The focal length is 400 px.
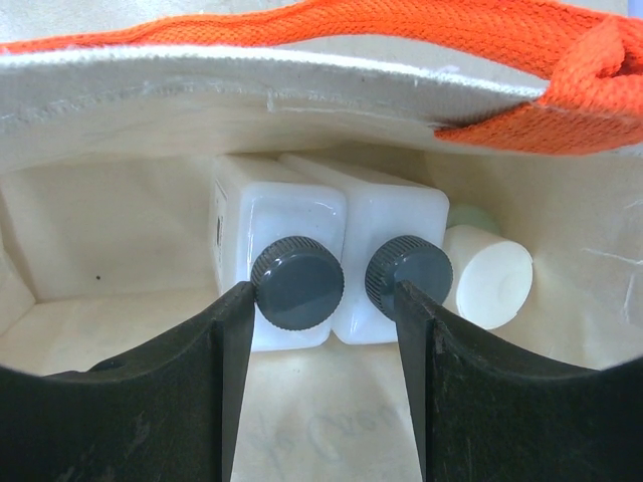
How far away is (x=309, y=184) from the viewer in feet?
0.524

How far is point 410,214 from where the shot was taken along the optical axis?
0.553 feet

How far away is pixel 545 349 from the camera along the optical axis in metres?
0.203

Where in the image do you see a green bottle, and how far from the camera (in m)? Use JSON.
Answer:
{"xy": [489, 273], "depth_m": 0.192}

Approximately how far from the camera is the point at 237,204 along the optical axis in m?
0.160

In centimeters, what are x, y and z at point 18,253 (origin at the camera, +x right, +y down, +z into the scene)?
(-23.2, 0.5, 29.1)

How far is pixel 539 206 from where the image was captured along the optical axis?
20.0cm

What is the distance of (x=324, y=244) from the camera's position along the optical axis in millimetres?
163

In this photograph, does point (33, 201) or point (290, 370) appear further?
point (33, 201)

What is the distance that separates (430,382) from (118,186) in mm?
272

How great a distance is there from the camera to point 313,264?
0.144 meters

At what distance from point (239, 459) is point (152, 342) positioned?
11.2 centimetres

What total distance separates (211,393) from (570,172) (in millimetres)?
177

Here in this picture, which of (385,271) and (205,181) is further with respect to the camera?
(205,181)

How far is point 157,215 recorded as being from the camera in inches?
11.84

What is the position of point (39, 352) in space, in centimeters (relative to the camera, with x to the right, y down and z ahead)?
(-18.6, 6.9, 25.1)

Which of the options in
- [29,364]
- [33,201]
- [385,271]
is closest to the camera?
[385,271]
